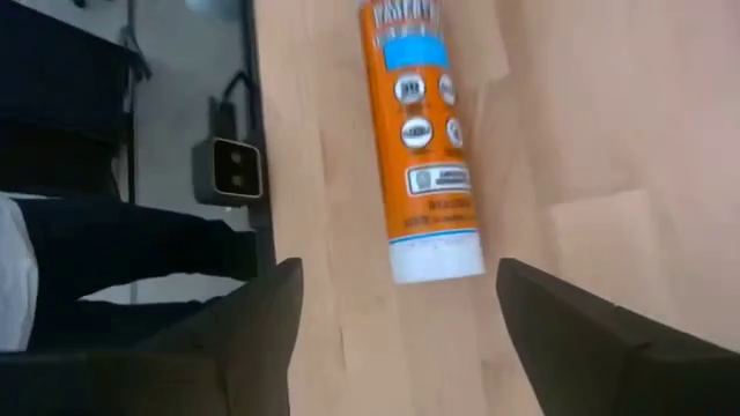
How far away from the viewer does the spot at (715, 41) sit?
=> ~16.7 cm
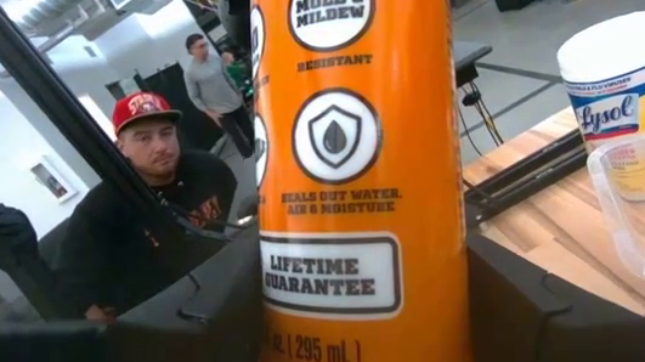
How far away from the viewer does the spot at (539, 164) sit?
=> ~65.9 cm
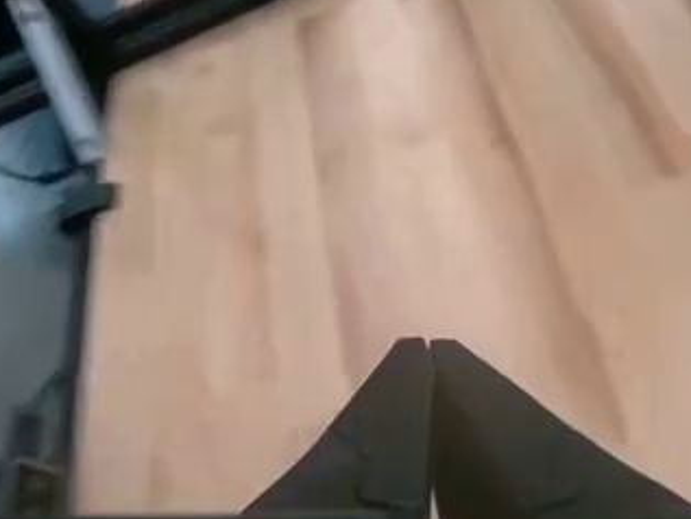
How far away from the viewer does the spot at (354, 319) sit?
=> ~43.8 cm
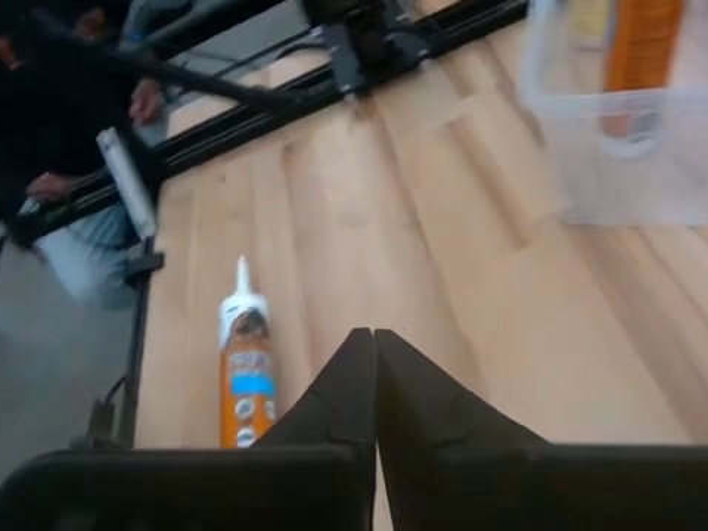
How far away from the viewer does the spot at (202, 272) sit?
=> ~56.1 cm
